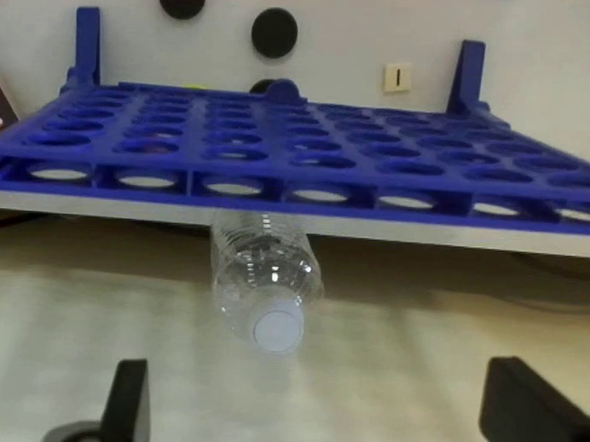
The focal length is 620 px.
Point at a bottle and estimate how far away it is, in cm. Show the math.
Pixel: (264, 263)
Opposite edges: (213, 283), (320, 280)
Size in pixels = √((320 − 213)² + (283 − 280)²) = 107 px
Actual size ≈ 6.2 cm
Distance from the camera = focal length × actual size ÷ size in pixels = 620 × 6.2 ÷ 107 = 35.9 cm
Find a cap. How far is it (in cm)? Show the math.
Pixel: (276, 318)
Opposite edges: (248, 326), (303, 326)
Size in pixels = 303 − 248 = 55 px
Actual size ≈ 2.8 cm
Distance from the camera = focal length × actual size ÷ size in pixels = 620 × 2.8 ÷ 55 = 31.6 cm
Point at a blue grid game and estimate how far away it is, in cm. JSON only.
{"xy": [128, 141], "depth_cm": 25.2}
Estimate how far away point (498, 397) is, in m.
0.153
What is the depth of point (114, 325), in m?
0.447
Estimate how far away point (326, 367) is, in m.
0.433
